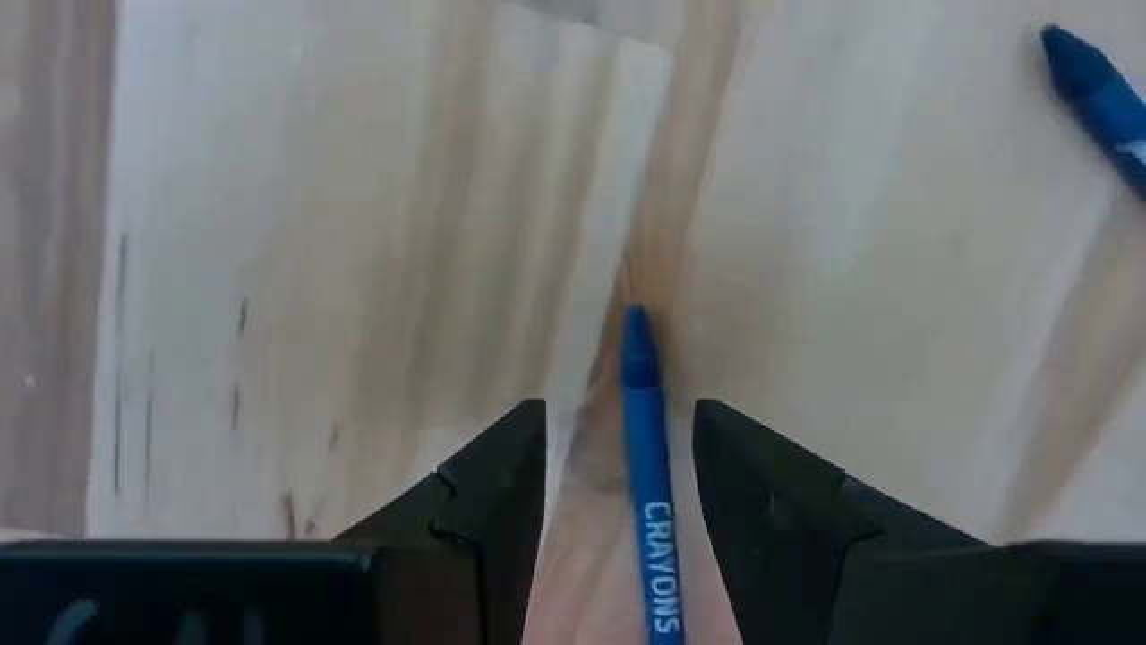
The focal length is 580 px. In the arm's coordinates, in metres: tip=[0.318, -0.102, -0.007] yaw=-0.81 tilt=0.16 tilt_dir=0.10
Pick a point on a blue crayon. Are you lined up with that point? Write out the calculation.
Blue crayon: at (647, 468)
Spot straight below the gripper: (628, 424)
Offset right in the image ≈ 0.004 m
Offset up in the image ≈ -0.009 m
Image right, in the arm's axes = (cos(yaw), sin(yaw)) = (cos(-0.81), sin(-0.81)) = (0.689, -0.724)
Image up, in the arm's axes = (-sin(yaw), cos(yaw)) = (0.724, 0.689)
Move = offset right × image right + offset up × image up = 0.004 × (0.689, -0.724) + (-0.009) × (0.724, 0.689) = (-0.004, -0.009) m
Target = tip + move = (0.318, -0.102) + (-0.004, -0.009) = (0.314, -0.111) m
Length of the move = √((-0.004)² + (-0.009)²) = 0.010 m
Lined up (within 0.02 m)? 0.010 < 0.02, so yes
